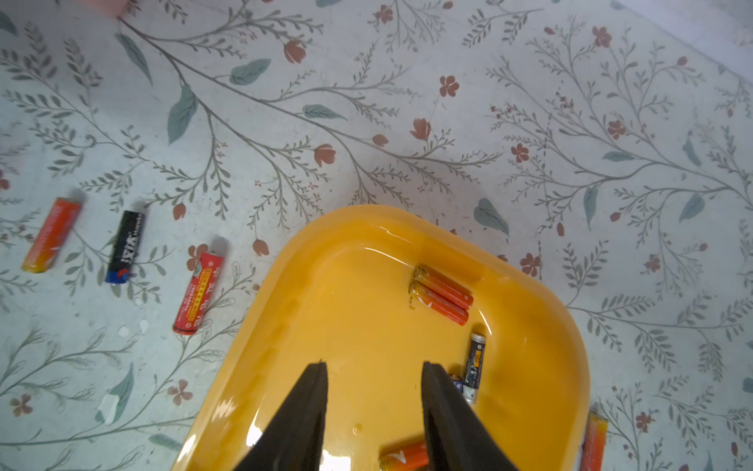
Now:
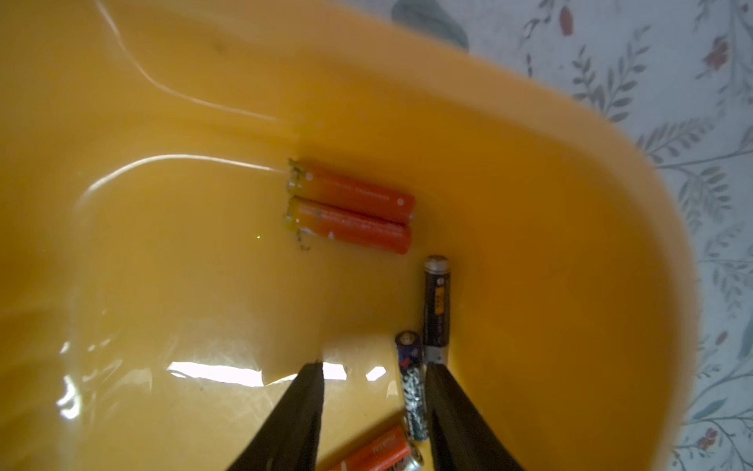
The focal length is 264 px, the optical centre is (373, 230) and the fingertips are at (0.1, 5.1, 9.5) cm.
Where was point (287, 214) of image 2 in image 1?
[412, 288]
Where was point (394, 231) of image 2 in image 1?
[460, 311]
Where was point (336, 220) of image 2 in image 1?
[434, 297]
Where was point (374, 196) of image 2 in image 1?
[455, 291]
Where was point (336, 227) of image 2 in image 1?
[433, 301]
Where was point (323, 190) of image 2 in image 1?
[431, 282]
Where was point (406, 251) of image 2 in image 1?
[464, 324]
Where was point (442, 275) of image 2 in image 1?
[481, 344]
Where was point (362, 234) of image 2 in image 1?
[444, 308]
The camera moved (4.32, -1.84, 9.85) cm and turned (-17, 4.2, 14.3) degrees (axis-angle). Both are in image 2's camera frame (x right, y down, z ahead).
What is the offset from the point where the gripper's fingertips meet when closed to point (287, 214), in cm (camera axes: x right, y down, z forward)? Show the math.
Same point in image 1: (412, 288)
Lens distortion: small
With the camera's turn undone = (412, 288) rotated by (17, -4.2, -14.3) degrees = (395, 201)
Disparity in x = 395 − 287 = 108 px
Pixels from centre = 395 − 373 = 22 px
Depth = (focal length × move right − pixels from centre × move ahead) ÷ disparity = (264 × 4.32 − 22 × 9.85) ÷ 108 = (1140.48 − 216.7) ÷ 108 = 923.78 ÷ 108 = 8.6 cm
Right of the camera = (x − centre x) × depth ÷ focal length = (287 − 373) × 8.6 ÷ 264 = -2.8 cm
Down from the camera = (y − centre y) × depth ÷ focal length = (214 − 230) × 8.6 ÷ 264 = -0.5 cm
From the fingertips = (right, down, depth) − fingertips = (-2.8, -0.5, 8.6) − (0.1, 5.1, 9.5) = (-2.9, -5.6, -0.9) cm
Between the fingers? no
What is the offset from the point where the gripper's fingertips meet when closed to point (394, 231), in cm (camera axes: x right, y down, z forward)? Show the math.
Same point in image 1: (460, 311)
Lens distortion: small
With the camera's turn undone = (460, 311) rotated by (17, -4.2, -14.3) degrees = (443, 210)
Disparity in x = 443 − 394 = 49 px
Pixels from centre = 443 − 373 = 70 px
Depth = (focal length × move right − pixels from centre × move ahead) ÷ disparity = (264 × 4.32 − 70 × 9.85) ÷ 49 = (1140.48 − 689.5) ÷ 49 = 450.98 ÷ 49 = 9.2 cm
Right of the camera = (x − centre x) × depth ÷ focal length = (394 − 373) × 9.2 ÷ 264 = 0.7 cm
Down from the camera = (y − centre y) × depth ÷ focal length = (231 − 230) × 9.2 ÷ 264 = 0.0 cm
From the fingertips = (right, down, depth) − fingertips = (0.7, 0.0, 9.2) − (0.1, 5.1, 9.5) = (0.6, -5.1, -0.3) cm
Between the fingers? no
